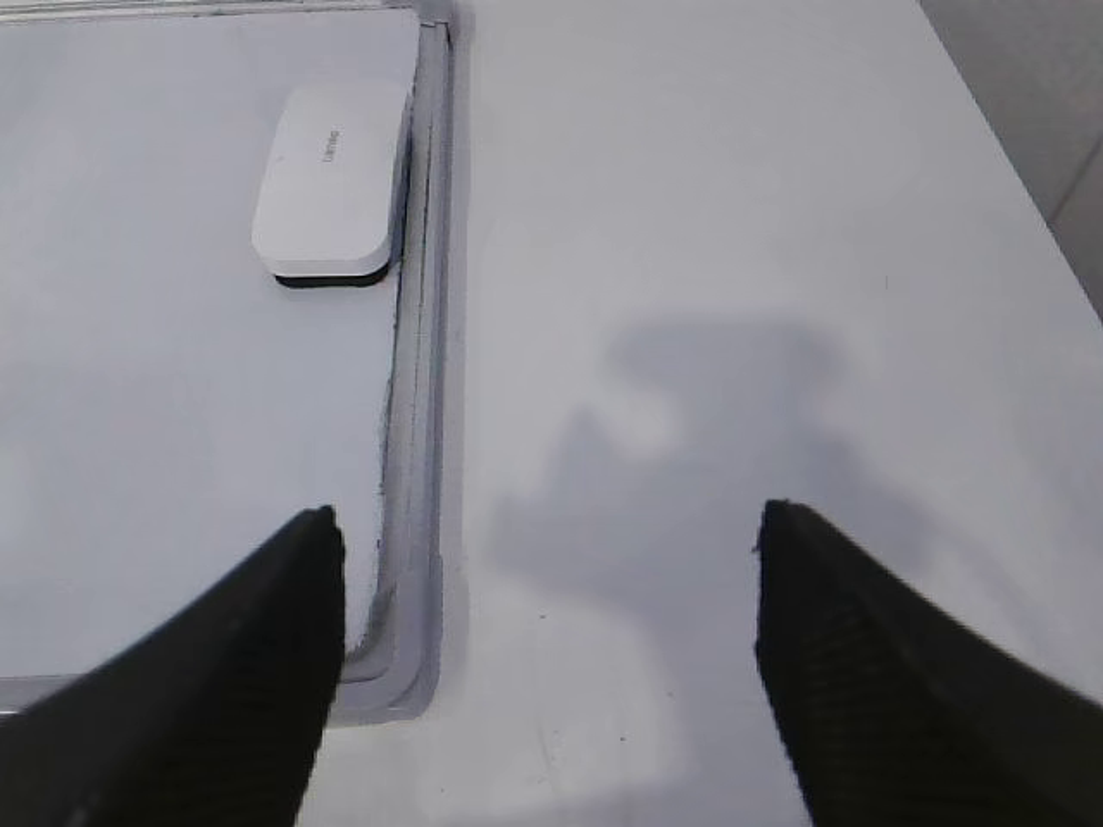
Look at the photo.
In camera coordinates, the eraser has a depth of 0.399 meters.
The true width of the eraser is 0.064 meters.
